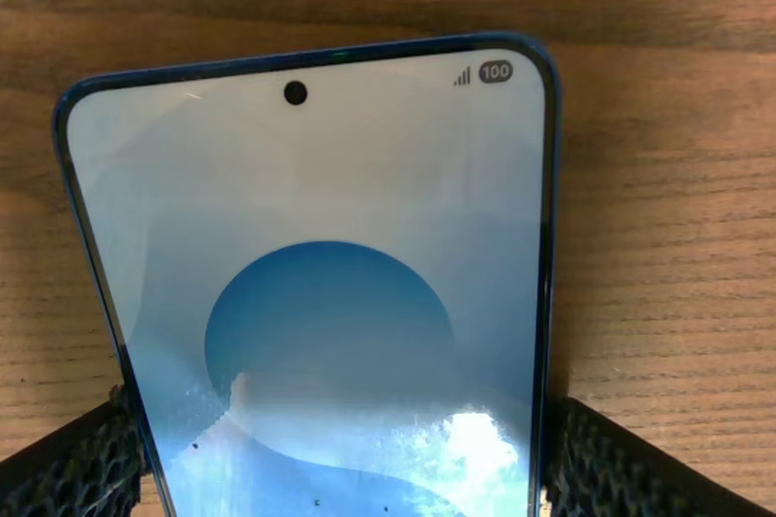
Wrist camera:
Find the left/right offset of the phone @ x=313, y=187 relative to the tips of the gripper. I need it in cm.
About 0.4 cm left, I think.
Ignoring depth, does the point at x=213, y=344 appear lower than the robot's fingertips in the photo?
No.
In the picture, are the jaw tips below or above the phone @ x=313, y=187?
In the picture, the jaw tips are below the phone @ x=313, y=187.
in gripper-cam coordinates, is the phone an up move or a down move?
Move up in the image.
